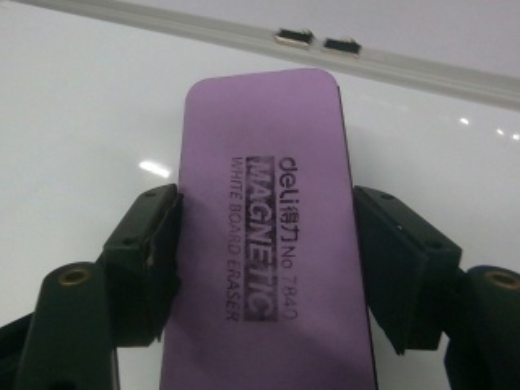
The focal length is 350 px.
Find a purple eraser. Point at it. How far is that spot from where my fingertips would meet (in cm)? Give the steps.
Where the fingertips would meet: at (256, 221), depth ≈ 11.2 cm
Purple eraser: at (268, 330), depth ≈ 7.9 cm
Forward = object depth - fingertip depth = 7.9 - 11.2 = -3.3 cm
Right of the fingertips ≈ 0.0 cm
Down from the fingertips ≈ 2.2 cm
Straight-line distance = √(forward² + right² + down²) = √((-3.3)² + 0.0² + 2.2²) = 4.0 cm
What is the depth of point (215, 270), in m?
0.086
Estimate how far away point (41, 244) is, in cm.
15.5
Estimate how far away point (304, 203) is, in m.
0.088
